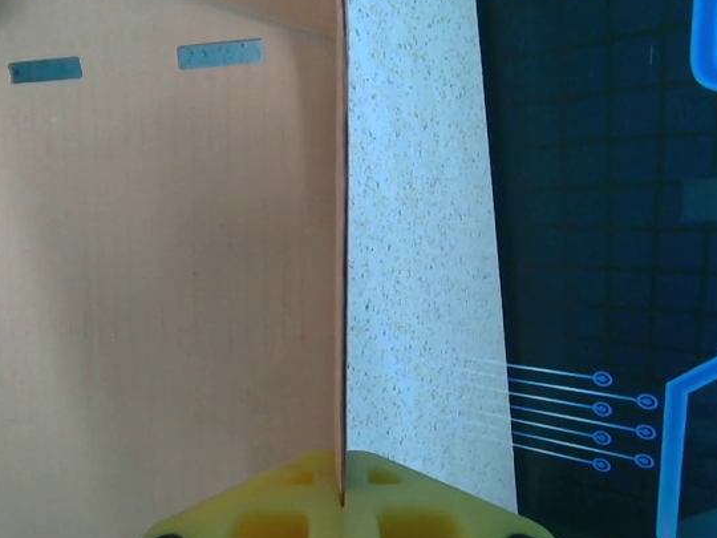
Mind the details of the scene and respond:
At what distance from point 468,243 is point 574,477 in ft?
1.079

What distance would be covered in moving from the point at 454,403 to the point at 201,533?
15.16 inches

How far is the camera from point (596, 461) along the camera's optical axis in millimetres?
555

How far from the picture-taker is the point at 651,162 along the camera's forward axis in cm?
41.7

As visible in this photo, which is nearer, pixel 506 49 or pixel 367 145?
pixel 367 145

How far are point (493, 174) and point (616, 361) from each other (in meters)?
0.213

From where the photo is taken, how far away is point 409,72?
330mm

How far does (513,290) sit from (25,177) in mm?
447

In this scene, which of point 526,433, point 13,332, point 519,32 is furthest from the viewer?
point 526,433

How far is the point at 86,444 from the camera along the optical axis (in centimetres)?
17.1

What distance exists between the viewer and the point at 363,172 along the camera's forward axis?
294 millimetres

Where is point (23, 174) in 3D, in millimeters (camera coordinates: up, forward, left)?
(30, 163, 108)

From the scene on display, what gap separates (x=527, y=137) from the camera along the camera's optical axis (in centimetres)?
45.7

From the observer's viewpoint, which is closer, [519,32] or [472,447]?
[519,32]

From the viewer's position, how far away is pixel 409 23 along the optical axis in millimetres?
327

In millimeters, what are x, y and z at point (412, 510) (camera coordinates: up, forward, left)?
(-33, 71, -7)

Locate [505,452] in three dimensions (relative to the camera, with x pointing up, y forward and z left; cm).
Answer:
(-19.5, 55.3, -15.5)

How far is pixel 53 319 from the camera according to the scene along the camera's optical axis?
0.169 meters

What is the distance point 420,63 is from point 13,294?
0.273 meters

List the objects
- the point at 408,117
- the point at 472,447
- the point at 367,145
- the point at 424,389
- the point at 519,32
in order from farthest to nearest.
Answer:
the point at 472,447, the point at 519,32, the point at 424,389, the point at 408,117, the point at 367,145

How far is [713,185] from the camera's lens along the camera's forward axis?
40.3 cm

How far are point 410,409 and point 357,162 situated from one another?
17.7 cm

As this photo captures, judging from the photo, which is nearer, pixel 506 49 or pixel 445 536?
pixel 445 536
